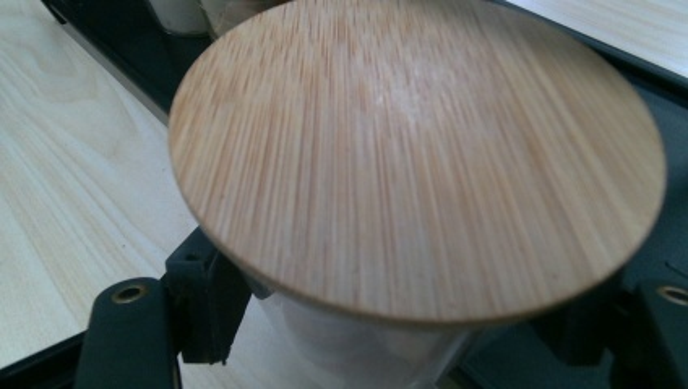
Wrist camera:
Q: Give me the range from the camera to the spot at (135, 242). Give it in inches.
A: 6.4
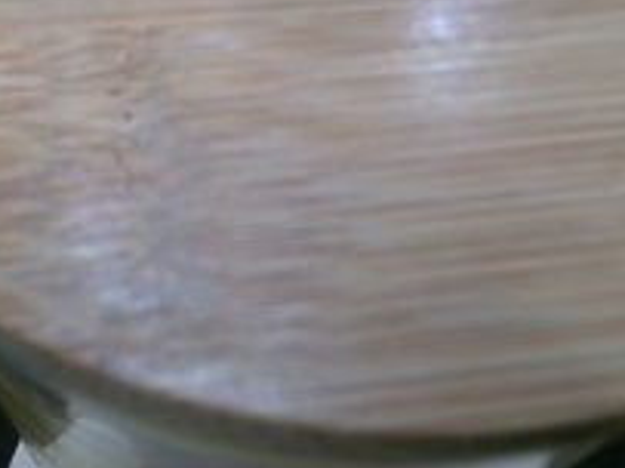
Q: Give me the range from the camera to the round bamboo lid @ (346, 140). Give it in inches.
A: 1.8
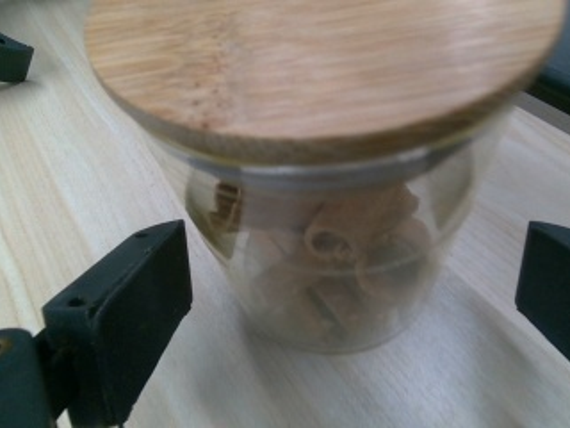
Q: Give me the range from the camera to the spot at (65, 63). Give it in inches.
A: 8.3
